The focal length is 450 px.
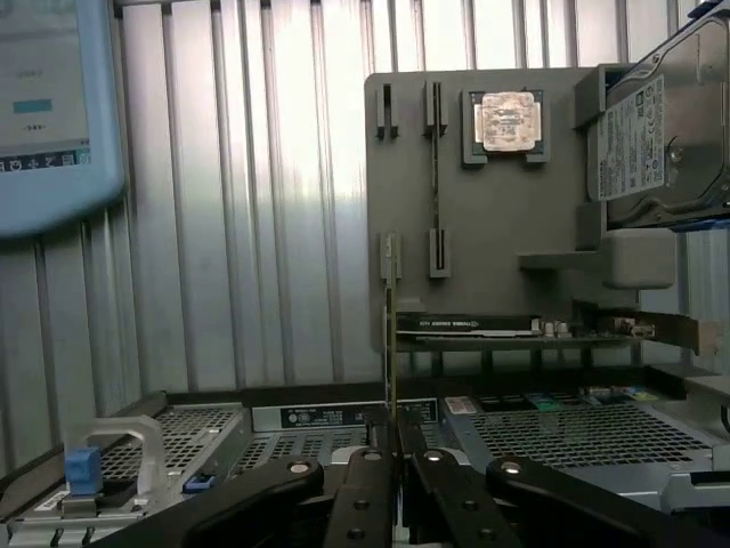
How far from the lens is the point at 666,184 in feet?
0.812

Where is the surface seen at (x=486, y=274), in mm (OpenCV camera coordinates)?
(95, -4, 347)

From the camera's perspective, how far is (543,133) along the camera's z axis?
332mm

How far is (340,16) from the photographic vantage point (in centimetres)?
35.4

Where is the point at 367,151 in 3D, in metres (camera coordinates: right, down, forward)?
(0.003, -0.099, 0.348)

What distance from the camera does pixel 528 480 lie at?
95 mm

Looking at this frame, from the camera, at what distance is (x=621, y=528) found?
7.8cm

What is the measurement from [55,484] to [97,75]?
0.275 metres

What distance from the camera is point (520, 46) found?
1.150 ft

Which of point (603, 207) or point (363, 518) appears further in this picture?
point (603, 207)

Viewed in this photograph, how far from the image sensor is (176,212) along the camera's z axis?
14.14 inches

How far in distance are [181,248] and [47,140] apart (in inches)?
4.71

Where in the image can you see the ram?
[390,332]

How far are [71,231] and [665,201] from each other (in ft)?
1.376

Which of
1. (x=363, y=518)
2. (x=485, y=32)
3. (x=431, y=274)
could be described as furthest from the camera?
(x=485, y=32)

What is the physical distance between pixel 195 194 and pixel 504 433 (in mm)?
286

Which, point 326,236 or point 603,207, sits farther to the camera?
point 326,236

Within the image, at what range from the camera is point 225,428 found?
0.301 metres
